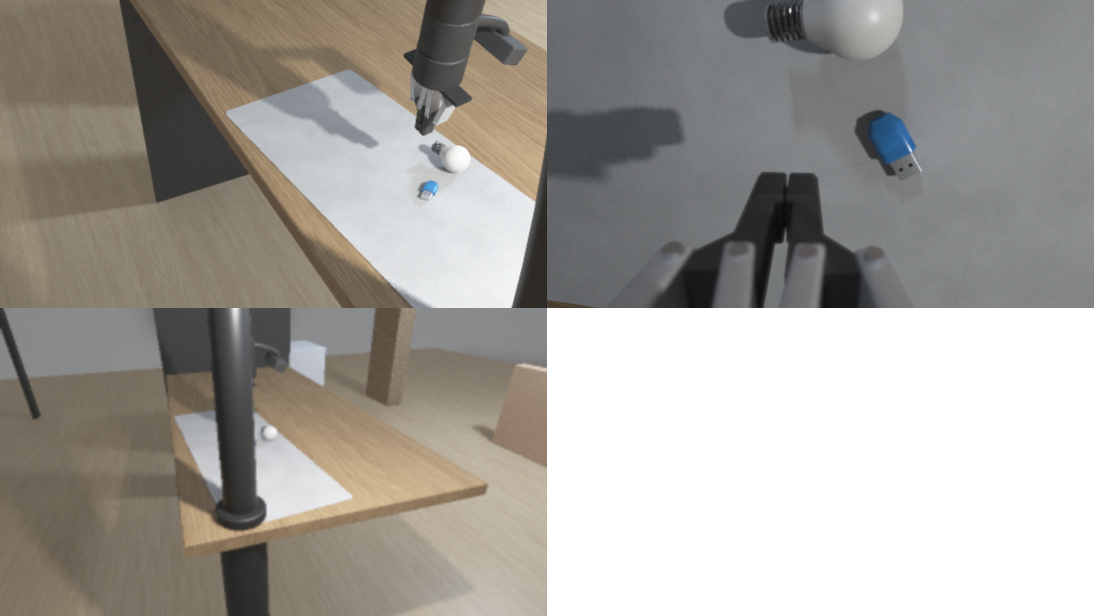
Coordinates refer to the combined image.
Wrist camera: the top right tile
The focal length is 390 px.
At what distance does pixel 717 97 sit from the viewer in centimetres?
20.8

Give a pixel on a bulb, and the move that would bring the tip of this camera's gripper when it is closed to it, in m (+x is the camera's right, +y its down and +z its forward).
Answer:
(837, 25), offset (0.017, -0.063, 0.021)

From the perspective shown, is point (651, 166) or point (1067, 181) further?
point (651, 166)

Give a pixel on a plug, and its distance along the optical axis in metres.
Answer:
(894, 144), 0.188 metres

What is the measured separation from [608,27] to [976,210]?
8.55 inches

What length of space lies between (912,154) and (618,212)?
0.623 feet

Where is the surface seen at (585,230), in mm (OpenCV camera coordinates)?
(-159, 52, 262)

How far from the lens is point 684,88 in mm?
210

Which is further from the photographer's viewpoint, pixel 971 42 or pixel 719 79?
pixel 719 79

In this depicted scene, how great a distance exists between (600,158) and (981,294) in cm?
24.0

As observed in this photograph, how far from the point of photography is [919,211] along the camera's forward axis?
0.684 ft

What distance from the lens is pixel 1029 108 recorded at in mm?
179

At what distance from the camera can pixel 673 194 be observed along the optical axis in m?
0.237

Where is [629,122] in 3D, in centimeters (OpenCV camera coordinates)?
(-11.1, -1.8, 22.5)

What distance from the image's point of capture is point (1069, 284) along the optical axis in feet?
0.677

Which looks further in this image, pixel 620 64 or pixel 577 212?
pixel 577 212

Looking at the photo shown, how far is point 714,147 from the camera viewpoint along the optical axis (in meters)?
0.219

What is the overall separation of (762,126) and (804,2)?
0.073 m

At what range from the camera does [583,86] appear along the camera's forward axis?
0.222 meters
